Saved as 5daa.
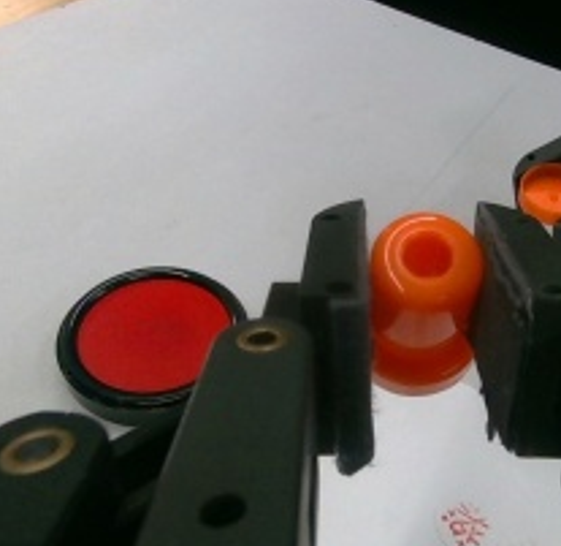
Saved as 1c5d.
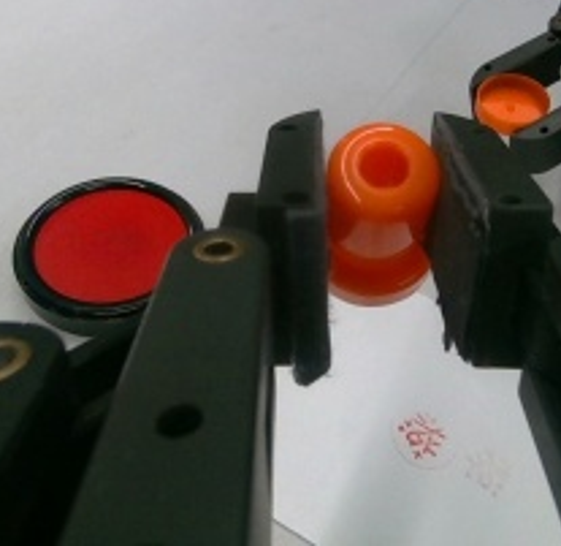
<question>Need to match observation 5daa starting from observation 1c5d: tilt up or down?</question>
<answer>up</answer>
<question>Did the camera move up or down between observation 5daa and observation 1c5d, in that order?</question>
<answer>down</answer>
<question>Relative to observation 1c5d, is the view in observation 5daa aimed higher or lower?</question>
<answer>higher</answer>
